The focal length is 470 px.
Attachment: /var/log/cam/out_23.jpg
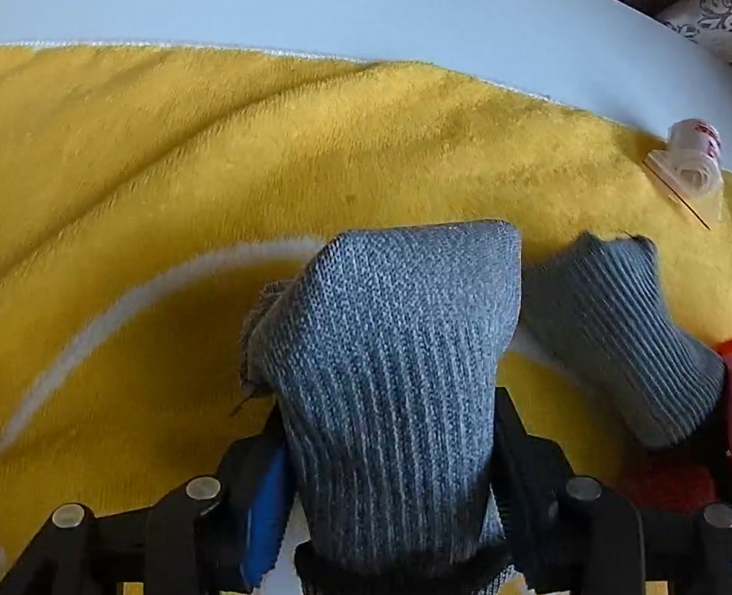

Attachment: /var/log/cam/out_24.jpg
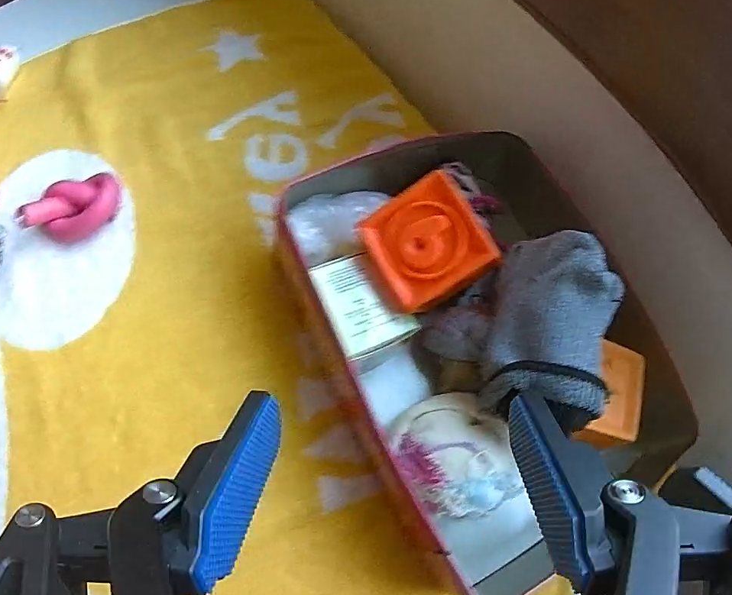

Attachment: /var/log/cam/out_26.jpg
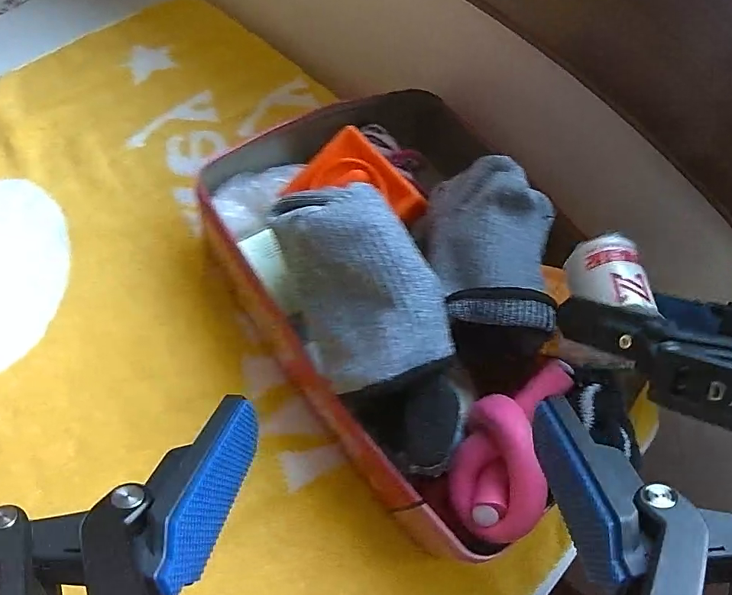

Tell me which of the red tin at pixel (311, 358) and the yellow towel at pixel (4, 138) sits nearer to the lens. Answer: Between the yellow towel at pixel (4, 138) and the red tin at pixel (311, 358), the nearer to the camera turns out to be the red tin.
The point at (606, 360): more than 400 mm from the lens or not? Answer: no
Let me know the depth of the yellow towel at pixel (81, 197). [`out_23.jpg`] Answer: The yellow towel at pixel (81, 197) lies at roughly 141 mm from the camera.
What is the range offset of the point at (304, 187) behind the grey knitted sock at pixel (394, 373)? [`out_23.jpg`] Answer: The point at (304, 187) is farther from the camera than the grey knitted sock at pixel (394, 373) by 85 mm.
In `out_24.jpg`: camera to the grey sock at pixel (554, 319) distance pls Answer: The distance from the camera to the grey sock at pixel (554, 319) is 197 mm.
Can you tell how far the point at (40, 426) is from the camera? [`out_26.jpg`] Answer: The distance between the lens and the point at (40, 426) is 206 mm.
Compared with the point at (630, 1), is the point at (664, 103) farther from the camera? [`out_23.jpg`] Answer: no
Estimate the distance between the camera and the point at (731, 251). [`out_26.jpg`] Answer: The range from the camera to the point at (731, 251) is 218 mm.
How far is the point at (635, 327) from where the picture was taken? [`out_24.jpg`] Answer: The image puts the point at (635, 327) at a depth of 257 mm.
